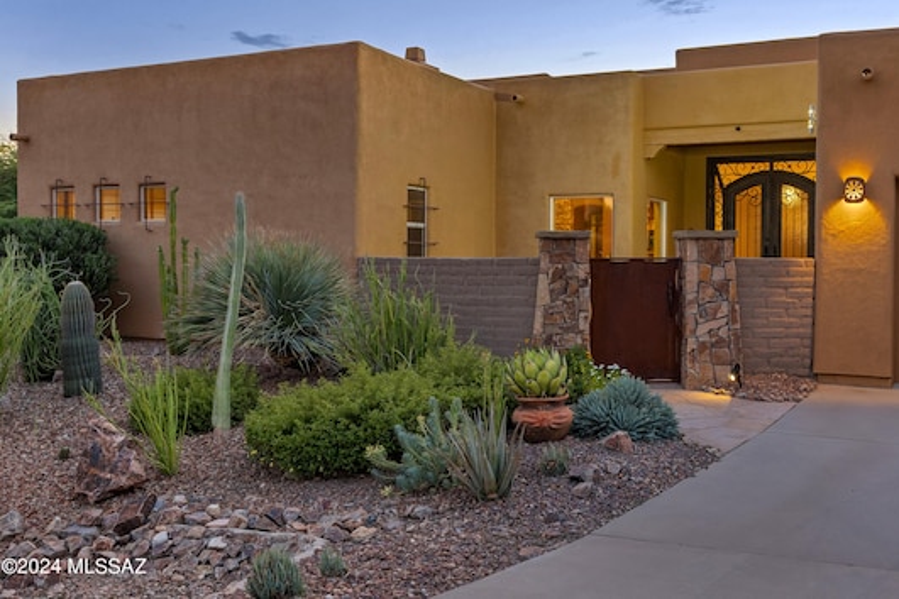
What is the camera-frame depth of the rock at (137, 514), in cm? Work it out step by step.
Edges: (112, 528), (156, 501)
True size across the line of sight ≈ 32.6 cm
Apparent size = √((156 − 112)² + (528 − 501)²) = 52 px
Focal length ≈ 910 px
Distance from the camera = focal length × true size / apparent size = 910 × 32.6 / 52 = 570.5 cm
